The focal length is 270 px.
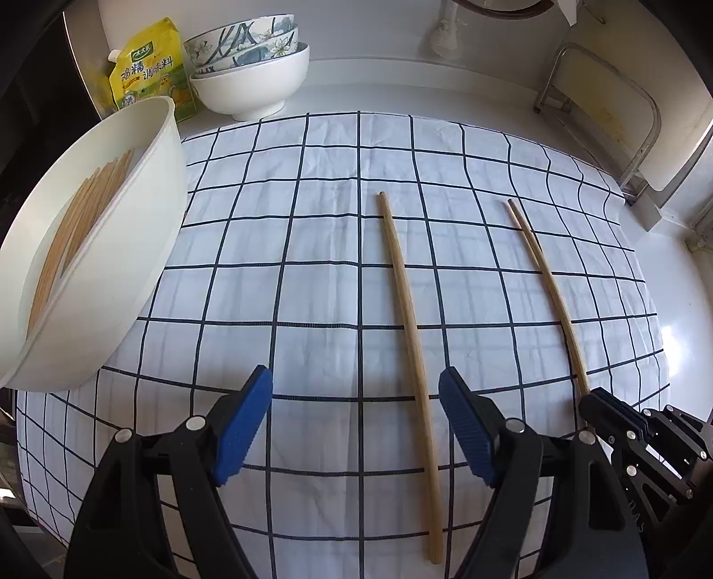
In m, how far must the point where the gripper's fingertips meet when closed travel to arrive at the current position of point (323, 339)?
0.025

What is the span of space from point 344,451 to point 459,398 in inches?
2.61

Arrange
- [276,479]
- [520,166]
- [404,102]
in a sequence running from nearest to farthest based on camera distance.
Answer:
[276,479], [520,166], [404,102]

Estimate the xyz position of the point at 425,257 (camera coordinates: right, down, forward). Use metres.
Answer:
(0.044, -0.026, 0.169)

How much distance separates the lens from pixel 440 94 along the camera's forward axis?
297 mm

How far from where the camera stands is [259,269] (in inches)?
6.35

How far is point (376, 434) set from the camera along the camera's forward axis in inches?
4.90

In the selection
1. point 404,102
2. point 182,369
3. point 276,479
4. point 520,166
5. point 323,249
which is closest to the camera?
point 276,479

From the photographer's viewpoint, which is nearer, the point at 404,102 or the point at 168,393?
the point at 168,393

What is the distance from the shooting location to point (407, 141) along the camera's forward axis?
20.8cm

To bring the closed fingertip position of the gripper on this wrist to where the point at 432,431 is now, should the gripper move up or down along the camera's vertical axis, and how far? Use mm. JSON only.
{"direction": "down", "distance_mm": 33}

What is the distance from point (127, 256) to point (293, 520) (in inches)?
6.38

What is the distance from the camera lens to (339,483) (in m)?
0.113

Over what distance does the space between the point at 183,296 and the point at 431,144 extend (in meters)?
0.230

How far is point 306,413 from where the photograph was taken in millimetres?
127

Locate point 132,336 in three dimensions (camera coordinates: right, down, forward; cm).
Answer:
(-15.2, 2.6, 13.9)

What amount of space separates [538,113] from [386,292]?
18.13 inches

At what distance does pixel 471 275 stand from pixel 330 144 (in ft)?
0.518

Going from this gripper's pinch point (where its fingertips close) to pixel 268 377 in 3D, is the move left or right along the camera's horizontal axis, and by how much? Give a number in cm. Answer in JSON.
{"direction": "left", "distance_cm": 3.7}

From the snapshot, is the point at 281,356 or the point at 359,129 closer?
the point at 281,356

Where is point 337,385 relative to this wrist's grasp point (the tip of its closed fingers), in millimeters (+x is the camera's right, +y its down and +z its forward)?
(-9, 10, 4)

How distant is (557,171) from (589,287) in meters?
0.127

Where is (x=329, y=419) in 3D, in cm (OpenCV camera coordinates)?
(-1.3, 6.0, 12.7)

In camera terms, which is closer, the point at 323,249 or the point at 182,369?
the point at 182,369

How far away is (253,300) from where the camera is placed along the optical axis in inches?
6.00

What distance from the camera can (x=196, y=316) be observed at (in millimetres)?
147

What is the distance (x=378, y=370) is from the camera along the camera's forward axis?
0.138 m
